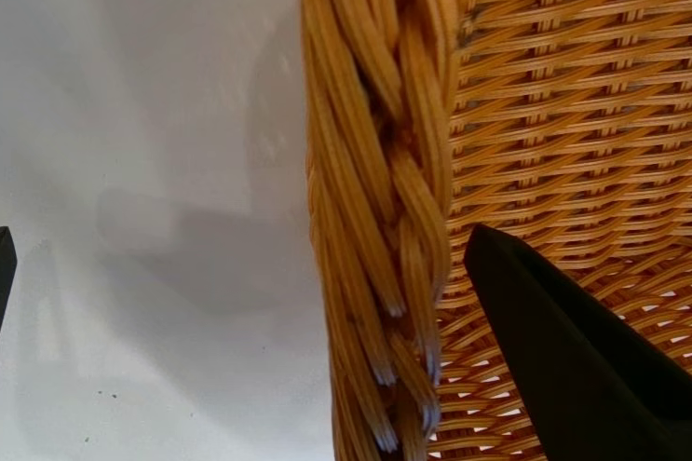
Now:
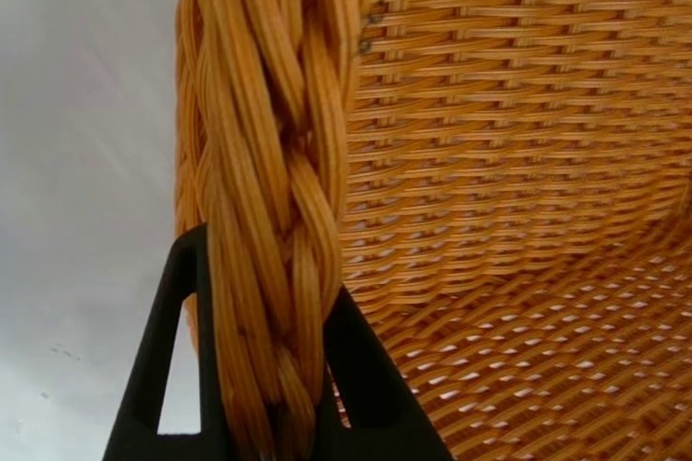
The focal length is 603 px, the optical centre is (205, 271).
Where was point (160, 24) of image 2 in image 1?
[262, 14]
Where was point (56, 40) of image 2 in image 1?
[128, 30]
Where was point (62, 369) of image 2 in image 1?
[110, 412]
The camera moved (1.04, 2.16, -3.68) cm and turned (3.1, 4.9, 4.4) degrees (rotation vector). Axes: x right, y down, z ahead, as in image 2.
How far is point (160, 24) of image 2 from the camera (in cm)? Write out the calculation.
Same point in image 1: (262, 14)
Lens distortion: small
With the camera's turn undone = (262, 14) rotated by (-3.1, -4.9, -4.4) degrees = (192, 51)
Disparity in x = 192 - 160 = 32 px
Pixels from centre = 192 - 205 = -13 px
Depth = (focal length * move right - pixels from centre * move ahead) / disparity = (603 * 1.04 - (-13) * (-3.68)) / 32 = (627.12 - 47.84) / 32 = 579.28 / 32 = 18.1 cm
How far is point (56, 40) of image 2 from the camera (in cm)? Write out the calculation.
Same point in image 1: (128, 30)
Lens distortion: small
With the camera's turn undone = (128, 30) rotated by (-3.1, -4.9, -4.4) degrees = (60, 72)
Disparity in y = 72 - 40 = 32 px
Pixels from centre = 72 - 271 = -199 px
Depth = (focal length * move down - pixels from centre * move ahead) / disparity = (603 * 2.16 - (-199) * (-3.68)) / 32 = (1302.48 - 732.32) / 32 = 570.16 / 32 = 17.8 cm
